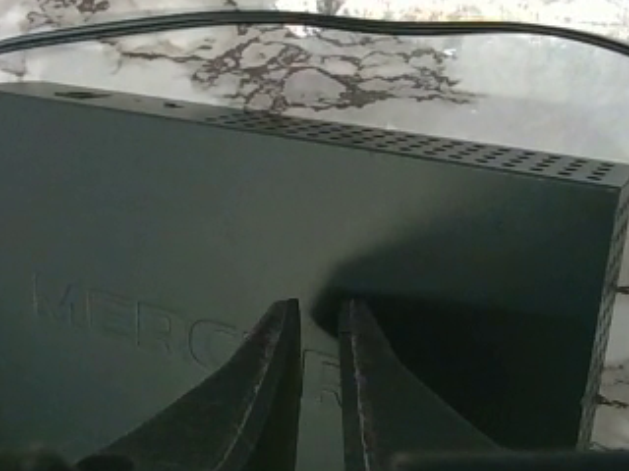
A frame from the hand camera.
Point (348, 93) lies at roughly 16.9 centimeters from the camera.
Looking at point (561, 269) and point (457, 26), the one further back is point (457, 26).
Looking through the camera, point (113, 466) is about 7.5 centimeters away.
